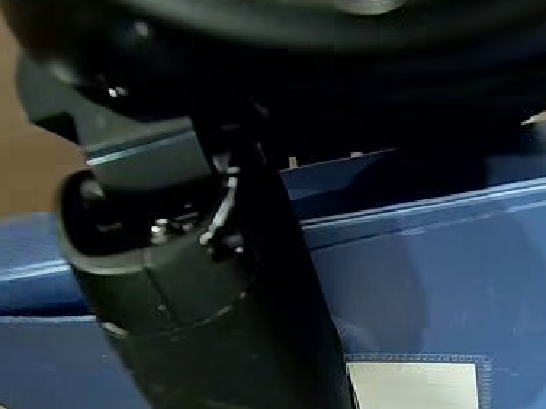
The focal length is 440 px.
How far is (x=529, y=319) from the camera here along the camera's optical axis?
0.09 meters

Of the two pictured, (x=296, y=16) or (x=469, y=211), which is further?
(x=469, y=211)

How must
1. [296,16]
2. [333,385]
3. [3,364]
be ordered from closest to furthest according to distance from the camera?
[296,16] → [333,385] → [3,364]

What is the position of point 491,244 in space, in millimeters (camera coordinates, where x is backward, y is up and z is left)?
(-77, -7, -40)

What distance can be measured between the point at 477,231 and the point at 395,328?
0.03 metres

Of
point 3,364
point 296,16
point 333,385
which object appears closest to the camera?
point 296,16

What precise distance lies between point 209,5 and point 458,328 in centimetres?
7.6

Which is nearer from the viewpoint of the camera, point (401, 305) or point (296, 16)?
point (296, 16)

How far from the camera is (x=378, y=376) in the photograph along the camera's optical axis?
9.9 centimetres

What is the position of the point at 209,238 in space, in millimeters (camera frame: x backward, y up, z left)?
(-57, -4, 8)

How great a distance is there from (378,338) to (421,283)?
1.9 cm

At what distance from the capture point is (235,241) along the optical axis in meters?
0.06

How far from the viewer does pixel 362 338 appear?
3.73 inches

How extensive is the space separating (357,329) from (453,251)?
0.095 feet

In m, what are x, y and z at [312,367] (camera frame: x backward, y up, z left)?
(-0.067, -0.026, -0.006)

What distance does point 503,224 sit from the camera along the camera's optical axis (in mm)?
75

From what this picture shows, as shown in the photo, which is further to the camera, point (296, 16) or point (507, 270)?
point (507, 270)

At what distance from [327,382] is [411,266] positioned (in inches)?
1.10

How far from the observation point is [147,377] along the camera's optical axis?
0.216 ft

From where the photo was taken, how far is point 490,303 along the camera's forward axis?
8.4 centimetres

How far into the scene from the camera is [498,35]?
5.0 centimetres

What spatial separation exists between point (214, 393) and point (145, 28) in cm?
4.9

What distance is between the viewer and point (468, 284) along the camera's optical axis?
0.270 ft
